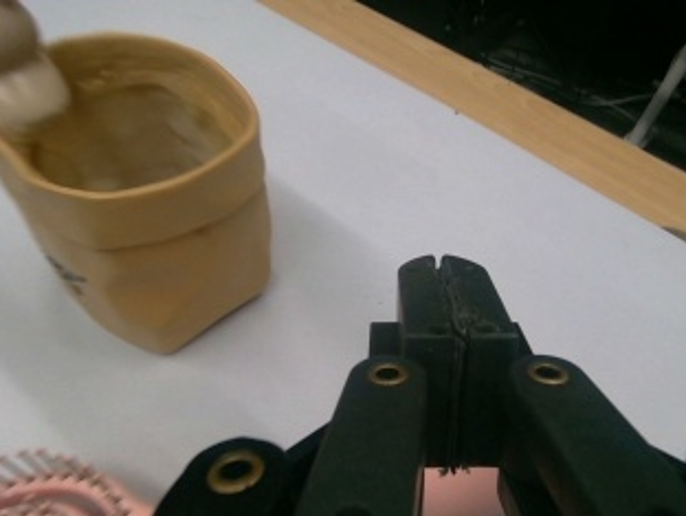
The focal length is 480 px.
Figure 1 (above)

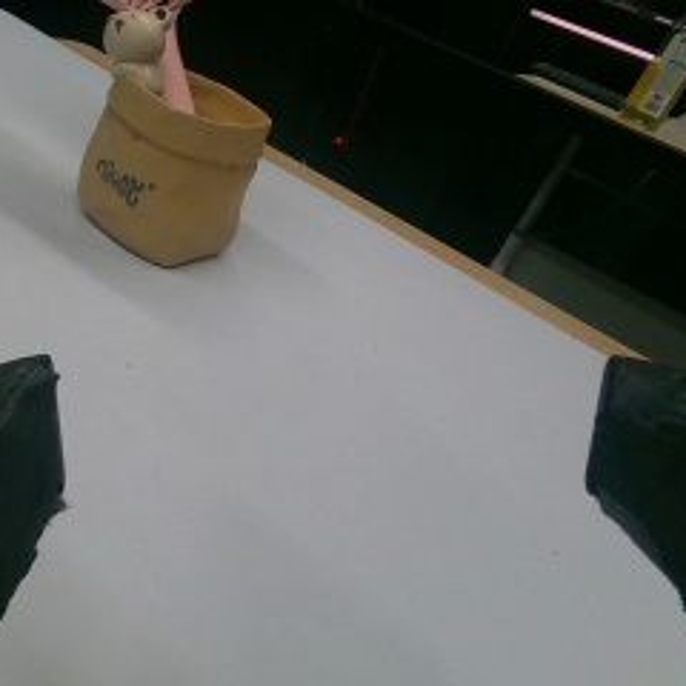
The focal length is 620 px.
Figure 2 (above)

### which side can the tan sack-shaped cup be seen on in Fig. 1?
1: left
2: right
1

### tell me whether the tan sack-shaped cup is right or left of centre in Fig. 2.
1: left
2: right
1

